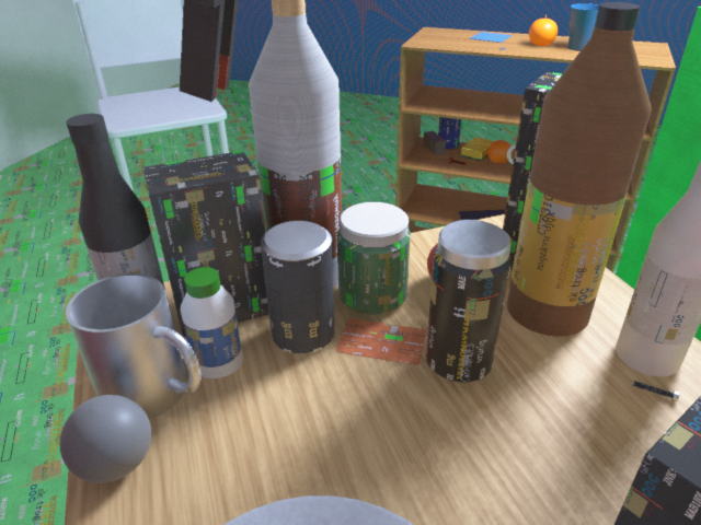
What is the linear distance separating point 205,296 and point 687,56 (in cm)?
71.0

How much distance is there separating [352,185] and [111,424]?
2.274m

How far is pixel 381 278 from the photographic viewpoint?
0.589 metres

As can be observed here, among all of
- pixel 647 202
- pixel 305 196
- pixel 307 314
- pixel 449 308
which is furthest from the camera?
pixel 647 202

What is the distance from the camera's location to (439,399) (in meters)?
0.521

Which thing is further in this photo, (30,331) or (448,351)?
(30,331)

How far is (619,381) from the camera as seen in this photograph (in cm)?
53.7

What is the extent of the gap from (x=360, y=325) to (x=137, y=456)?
258 mm

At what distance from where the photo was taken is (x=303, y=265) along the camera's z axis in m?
0.508

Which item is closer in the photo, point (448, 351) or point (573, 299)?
point (448, 351)

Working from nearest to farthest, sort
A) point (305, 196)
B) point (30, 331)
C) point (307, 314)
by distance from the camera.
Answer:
1. point (307, 314)
2. point (305, 196)
3. point (30, 331)

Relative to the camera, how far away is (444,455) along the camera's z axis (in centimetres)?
47.1

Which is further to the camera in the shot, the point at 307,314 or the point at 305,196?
the point at 305,196

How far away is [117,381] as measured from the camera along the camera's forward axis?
0.475m

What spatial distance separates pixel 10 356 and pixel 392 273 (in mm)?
1586

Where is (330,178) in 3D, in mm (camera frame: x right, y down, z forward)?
(-21, -86, 585)

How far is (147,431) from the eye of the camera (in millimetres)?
448

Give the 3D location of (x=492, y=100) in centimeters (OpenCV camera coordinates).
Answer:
(39.8, -45.7, 159.2)

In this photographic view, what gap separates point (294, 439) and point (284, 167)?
258mm

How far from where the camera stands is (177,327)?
0.610 metres

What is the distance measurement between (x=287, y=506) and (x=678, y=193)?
71.9 cm

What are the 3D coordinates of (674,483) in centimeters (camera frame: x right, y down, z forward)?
(14.5, 9.9, 25.3)

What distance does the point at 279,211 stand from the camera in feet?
1.952
